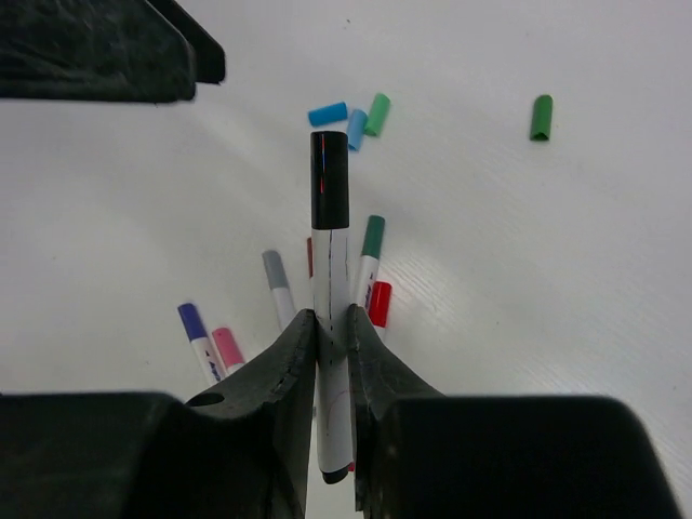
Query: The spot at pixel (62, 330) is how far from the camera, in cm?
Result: Estimated at 35.0cm.
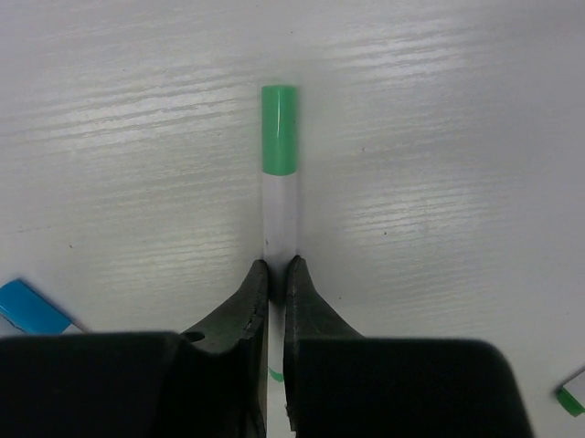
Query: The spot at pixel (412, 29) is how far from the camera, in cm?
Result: Estimated at 12.0cm.
